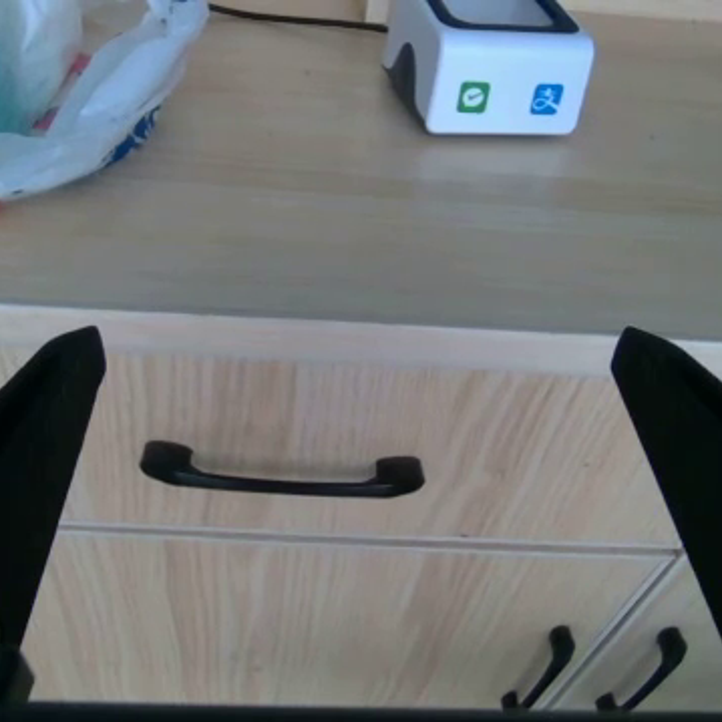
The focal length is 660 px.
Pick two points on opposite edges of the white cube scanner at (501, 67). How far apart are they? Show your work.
Real size ≈ 12.7 cm
Edge pixels: (385, 67), (590, 67)
Size in pixels = 590 - 385 = 205 px
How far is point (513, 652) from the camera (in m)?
0.445
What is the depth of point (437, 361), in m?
0.264
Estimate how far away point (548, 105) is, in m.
0.372
